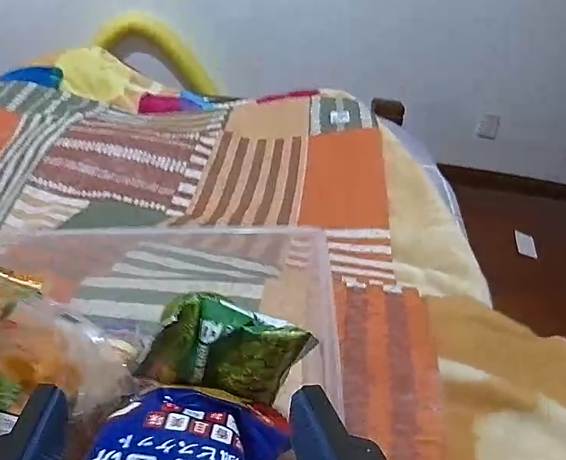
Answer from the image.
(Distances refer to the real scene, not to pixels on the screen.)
distance pixel <527, 243> to pixel <529, 57>: 2.2 feet
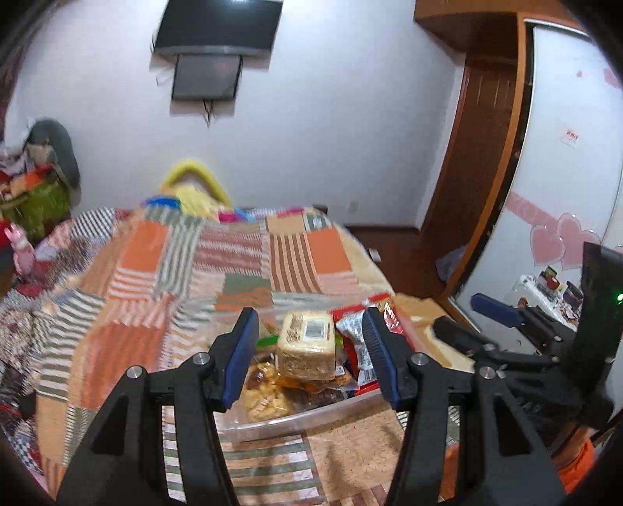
distance pixel <461, 191> to pixel <353, 217>: 3.3 feet
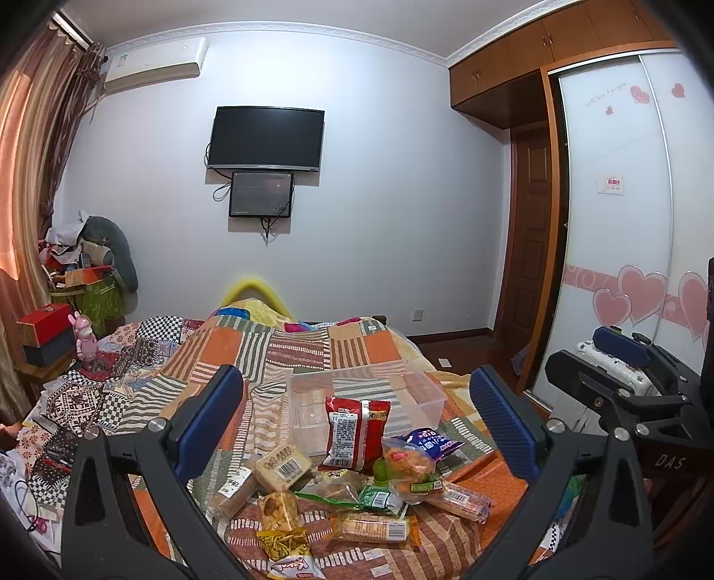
distance pixel <301, 240> to pixel <179, 132>: 3.8 feet
